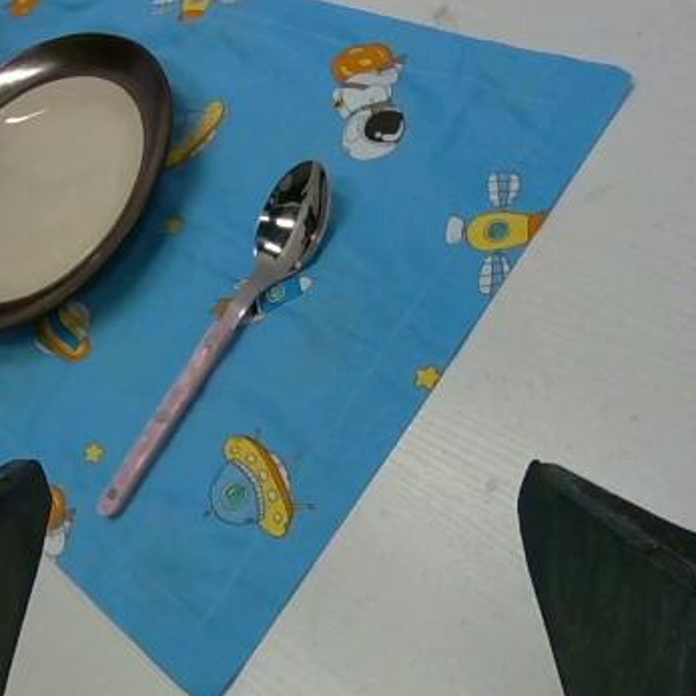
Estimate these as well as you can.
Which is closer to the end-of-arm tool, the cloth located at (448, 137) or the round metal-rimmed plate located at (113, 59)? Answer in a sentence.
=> For the cloth located at (448, 137) versus the round metal-rimmed plate located at (113, 59), the item nearer the tool tip is the cloth.
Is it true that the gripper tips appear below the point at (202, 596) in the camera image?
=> No.
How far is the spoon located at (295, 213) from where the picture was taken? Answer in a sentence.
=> Measured from the camera, the spoon located at (295, 213) is 40.3cm away.
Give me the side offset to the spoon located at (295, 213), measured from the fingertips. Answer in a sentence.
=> For the fingers to line up with the spoon located at (295, 213), the hand should shift 0.7cm to the right.
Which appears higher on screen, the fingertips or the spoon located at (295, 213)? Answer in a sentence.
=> In the picture, the spoon located at (295, 213) appears higher than the fingertips.
